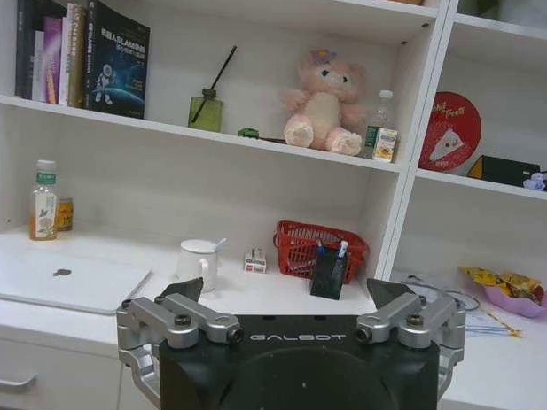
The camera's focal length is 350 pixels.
how far between the spot at pixel column 89, row 169 and the spot at pixel column 530, row 287
Measure in millimeters. Leave out the unit. Answer: 1328
What is the distance between the camera and the spot at pixel column 527, row 70? Measure in millimeters. Leave out the unit. Answer: 970
Distance from the spot at pixel column 122, row 266 to the spot at pixel column 85, row 24? Measure in millimeters. Leave out the unit. Answer: 579
I'm trying to tell which is farther from the camera, the spot at pixel column 122, row 266 or the spot at pixel column 89, row 169. Answer: spot at pixel column 89, row 169
From the camera's point of view, is the spot at pixel column 494, row 247 or the spot at pixel column 85, row 24 farther away? Answer: spot at pixel column 494, row 247
Where along the depth axis is the spot at pixel column 530, row 287, counting from the camera? Measure in millimeters. Leave out the unit. Answer: 968
From where this photo was taken, how far away is the spot at pixel column 112, row 393? Measure in millimeters. Leave out the unit. Answer: 546
